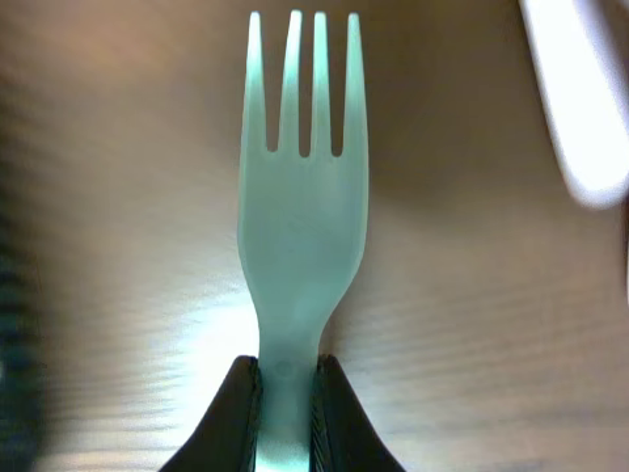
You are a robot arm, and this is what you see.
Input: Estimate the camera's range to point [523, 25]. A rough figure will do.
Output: 15 cm
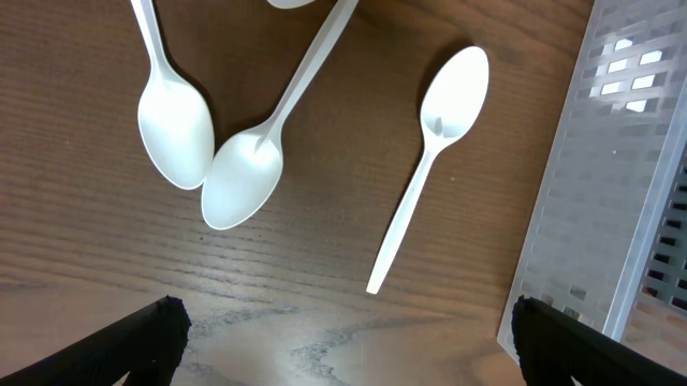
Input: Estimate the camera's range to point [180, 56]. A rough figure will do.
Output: 19 cm
